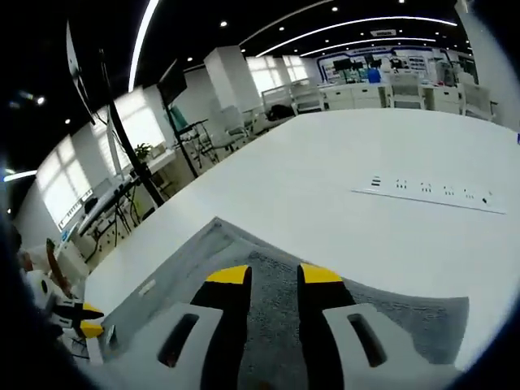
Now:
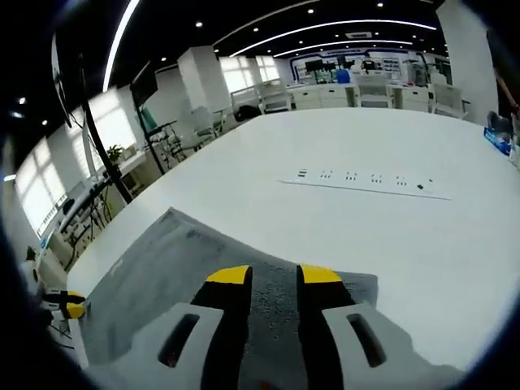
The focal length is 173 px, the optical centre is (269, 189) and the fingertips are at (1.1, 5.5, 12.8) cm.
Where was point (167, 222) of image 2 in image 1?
[215, 236]
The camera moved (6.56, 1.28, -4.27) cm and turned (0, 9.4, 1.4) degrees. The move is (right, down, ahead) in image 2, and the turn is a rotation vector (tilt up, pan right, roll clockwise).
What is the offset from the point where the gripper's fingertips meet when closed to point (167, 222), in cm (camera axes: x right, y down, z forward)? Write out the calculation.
Same point in image 1: (215, 236)
Lens distortion: too large to triangulate
Estimated depth ≈ 27.8 cm
Right of the camera ≈ -19.0 cm
Down from the camera ≈ 6.2 cm
From the fingertips = (right, down, depth) − fingertips = (-19.0, 6.2, 27.8) − (1.1, 5.5, 12.8) = (-20.1, 0.7, 15.0) cm
Would closing now pinch that exact spot? no
